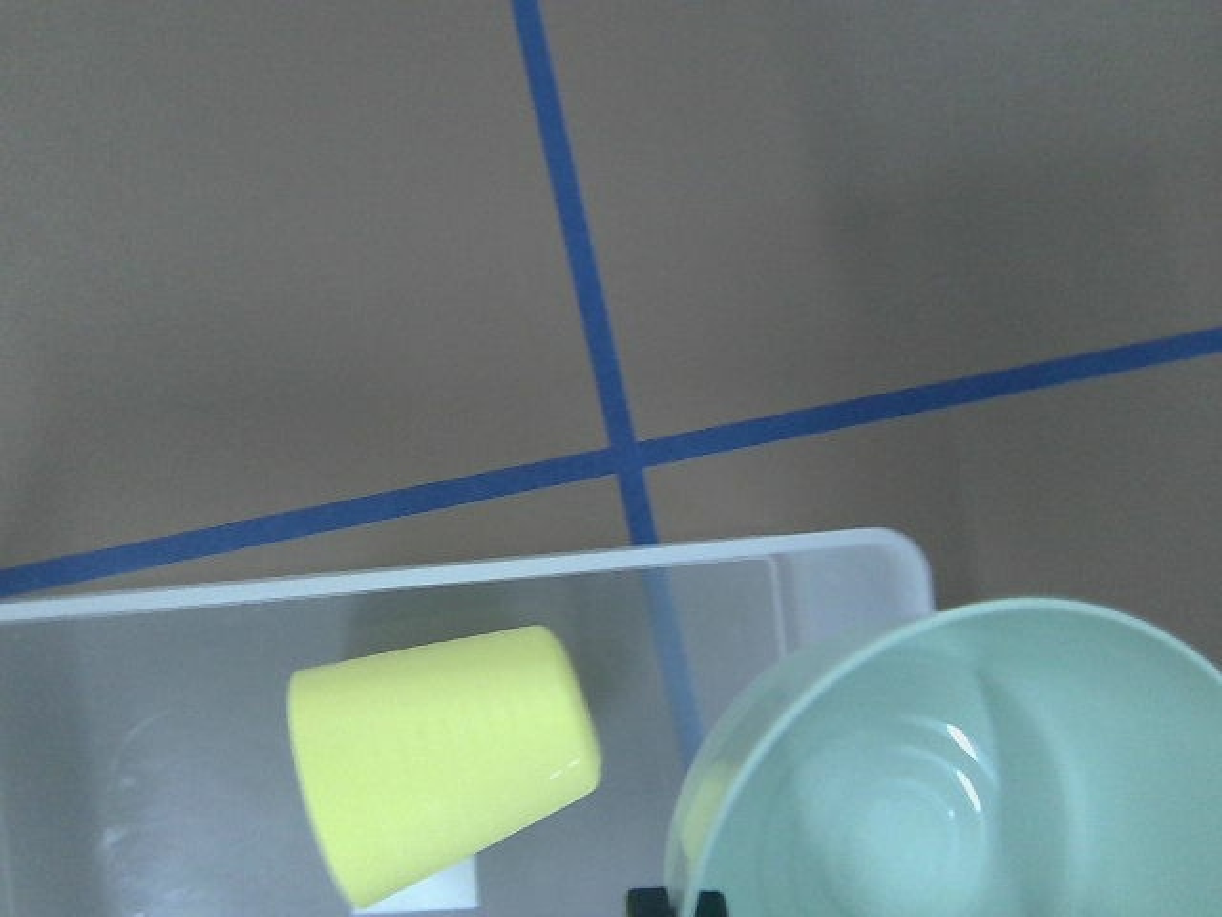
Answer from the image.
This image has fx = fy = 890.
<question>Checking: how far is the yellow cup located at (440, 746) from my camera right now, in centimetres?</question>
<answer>25.9 centimetres</answer>
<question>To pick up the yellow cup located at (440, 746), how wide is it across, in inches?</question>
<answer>3.3 inches</answer>
